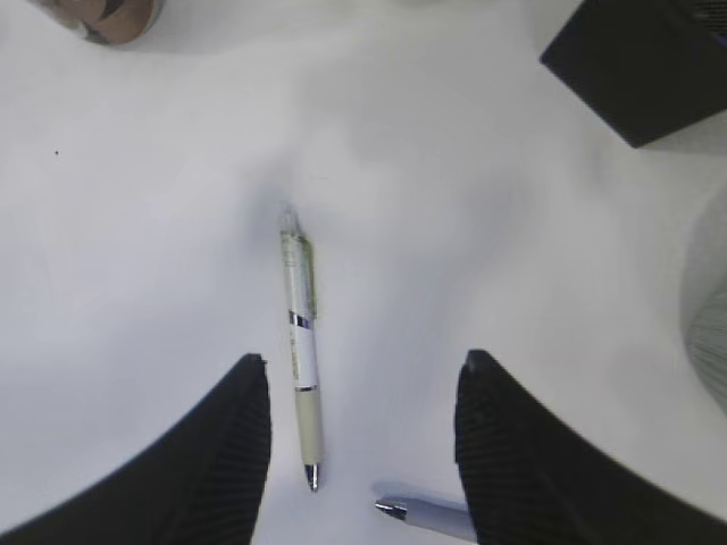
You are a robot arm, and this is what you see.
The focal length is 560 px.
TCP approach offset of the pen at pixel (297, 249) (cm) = 17.3
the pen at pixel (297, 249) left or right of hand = left
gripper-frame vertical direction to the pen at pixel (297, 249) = down
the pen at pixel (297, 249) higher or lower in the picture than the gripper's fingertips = higher
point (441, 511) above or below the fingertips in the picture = below
